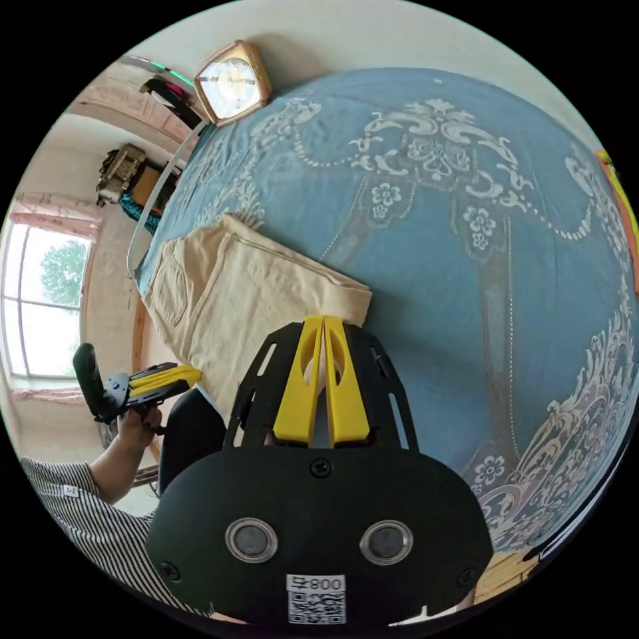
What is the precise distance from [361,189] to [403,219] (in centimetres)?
8.5

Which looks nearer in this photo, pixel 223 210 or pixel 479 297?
pixel 479 297

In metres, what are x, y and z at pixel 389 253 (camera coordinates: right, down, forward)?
(0.080, -0.085, 0.207)

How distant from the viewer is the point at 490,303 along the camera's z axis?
0.152m

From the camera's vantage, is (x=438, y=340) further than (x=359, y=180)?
No

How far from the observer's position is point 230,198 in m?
0.368

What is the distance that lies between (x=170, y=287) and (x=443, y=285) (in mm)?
583

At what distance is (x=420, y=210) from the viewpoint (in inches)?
7.56

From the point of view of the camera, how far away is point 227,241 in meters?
0.317

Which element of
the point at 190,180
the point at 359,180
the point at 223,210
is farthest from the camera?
the point at 190,180

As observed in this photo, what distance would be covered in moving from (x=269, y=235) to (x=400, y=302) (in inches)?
9.44

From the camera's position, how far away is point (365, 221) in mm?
223

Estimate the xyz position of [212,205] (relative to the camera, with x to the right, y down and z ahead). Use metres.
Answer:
(-0.308, -0.331, 0.405)

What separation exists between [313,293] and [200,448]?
361mm

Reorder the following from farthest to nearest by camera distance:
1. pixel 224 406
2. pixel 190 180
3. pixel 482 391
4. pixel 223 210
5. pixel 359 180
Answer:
1. pixel 190 180
2. pixel 223 210
3. pixel 224 406
4. pixel 359 180
5. pixel 482 391

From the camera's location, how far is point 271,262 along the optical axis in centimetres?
26.6

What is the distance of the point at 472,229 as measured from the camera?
0.162 meters

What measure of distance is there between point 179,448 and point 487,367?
0.509m

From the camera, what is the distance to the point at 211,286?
13.29 inches

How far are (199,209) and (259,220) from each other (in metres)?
0.336

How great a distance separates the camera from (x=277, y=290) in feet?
0.856

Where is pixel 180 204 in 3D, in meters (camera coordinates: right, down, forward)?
(-0.578, -0.487, 0.536)

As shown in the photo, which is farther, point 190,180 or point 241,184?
point 190,180
